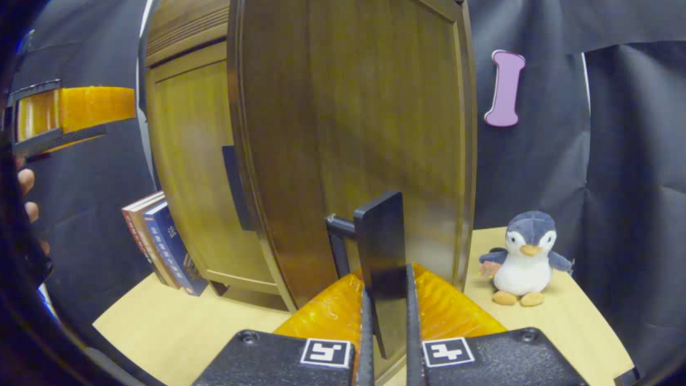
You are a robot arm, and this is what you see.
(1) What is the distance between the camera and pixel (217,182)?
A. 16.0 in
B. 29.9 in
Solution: A
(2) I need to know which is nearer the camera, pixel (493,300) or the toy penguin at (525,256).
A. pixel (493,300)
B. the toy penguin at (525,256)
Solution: B
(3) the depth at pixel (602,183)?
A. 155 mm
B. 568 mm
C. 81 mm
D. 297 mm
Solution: B
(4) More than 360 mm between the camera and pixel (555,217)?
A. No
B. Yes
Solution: B
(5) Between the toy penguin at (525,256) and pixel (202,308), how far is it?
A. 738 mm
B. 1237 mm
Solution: A
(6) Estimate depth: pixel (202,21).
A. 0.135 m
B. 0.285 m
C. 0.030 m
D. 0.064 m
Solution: B
